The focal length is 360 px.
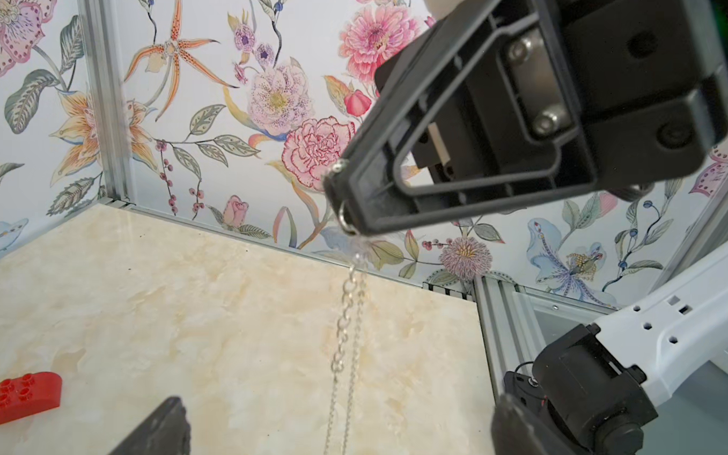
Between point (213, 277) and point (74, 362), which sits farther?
point (213, 277)

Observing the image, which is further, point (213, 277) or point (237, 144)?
point (237, 144)

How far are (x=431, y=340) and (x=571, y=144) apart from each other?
45.7cm

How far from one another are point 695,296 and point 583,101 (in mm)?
310

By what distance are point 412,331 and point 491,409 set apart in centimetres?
13.3

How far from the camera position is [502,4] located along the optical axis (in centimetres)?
10.3

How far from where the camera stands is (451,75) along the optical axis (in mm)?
97

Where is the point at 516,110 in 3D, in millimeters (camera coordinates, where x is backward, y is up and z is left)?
(-107, 32, -44)

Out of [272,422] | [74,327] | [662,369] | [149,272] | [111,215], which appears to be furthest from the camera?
[111,215]

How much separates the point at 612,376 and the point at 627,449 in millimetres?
53

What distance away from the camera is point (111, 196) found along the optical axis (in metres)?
0.710

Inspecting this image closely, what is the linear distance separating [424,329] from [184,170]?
20.93 inches

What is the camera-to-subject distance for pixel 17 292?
0.448 metres

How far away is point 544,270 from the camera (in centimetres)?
67.3

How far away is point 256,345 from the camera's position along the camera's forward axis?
46.2cm

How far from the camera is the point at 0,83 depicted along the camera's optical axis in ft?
1.542

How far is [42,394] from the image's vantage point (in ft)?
1.118

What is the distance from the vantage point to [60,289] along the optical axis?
1.534ft

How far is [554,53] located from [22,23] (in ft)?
2.304

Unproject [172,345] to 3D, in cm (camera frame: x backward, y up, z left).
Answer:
(-43.5, -13.5, 23.6)

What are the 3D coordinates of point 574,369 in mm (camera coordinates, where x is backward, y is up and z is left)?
(-350, -122, -192)

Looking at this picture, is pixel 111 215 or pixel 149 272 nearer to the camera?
pixel 149 272

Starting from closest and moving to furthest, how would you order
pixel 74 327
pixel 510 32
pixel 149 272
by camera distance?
pixel 510 32 < pixel 74 327 < pixel 149 272
